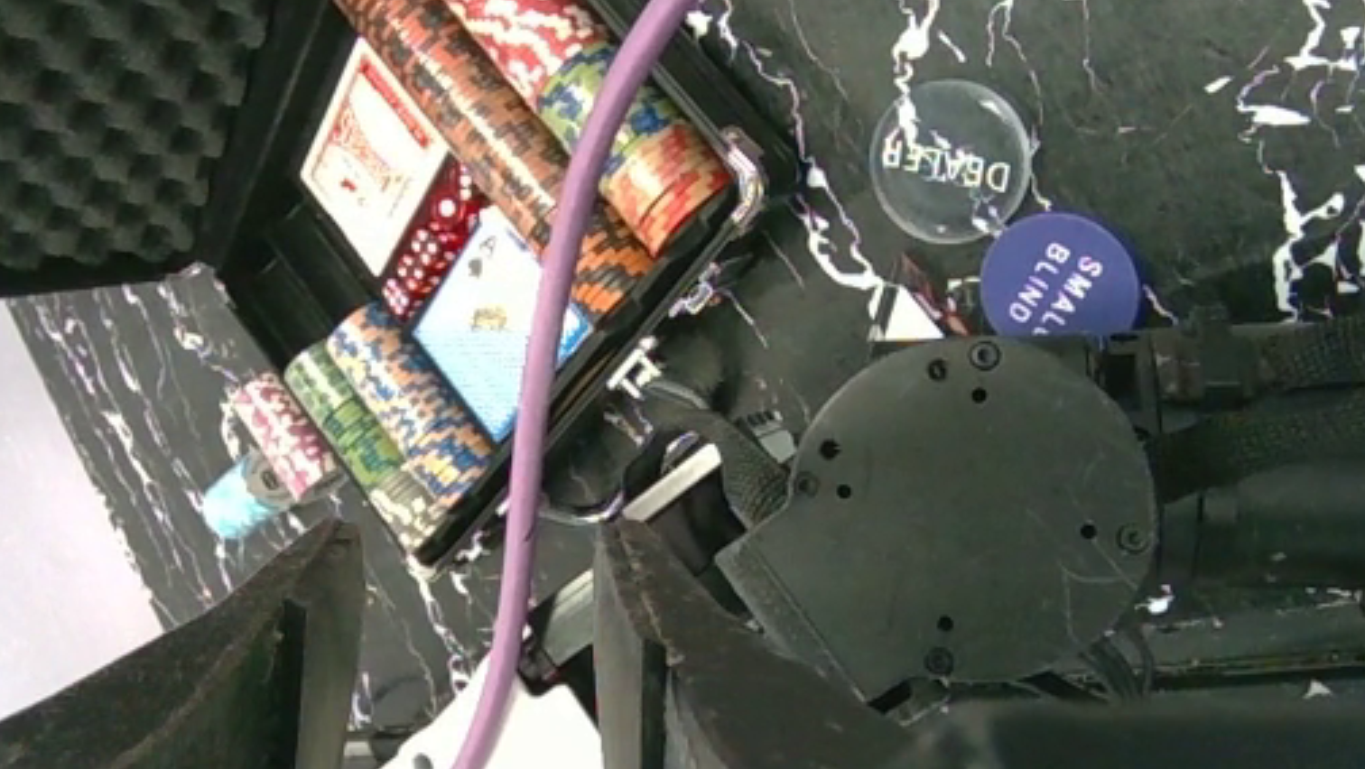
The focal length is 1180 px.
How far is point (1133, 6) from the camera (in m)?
0.314
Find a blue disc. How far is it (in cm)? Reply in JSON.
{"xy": [1057, 266], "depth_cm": 34.9}
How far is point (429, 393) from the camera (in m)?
0.532
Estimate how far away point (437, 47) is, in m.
0.444
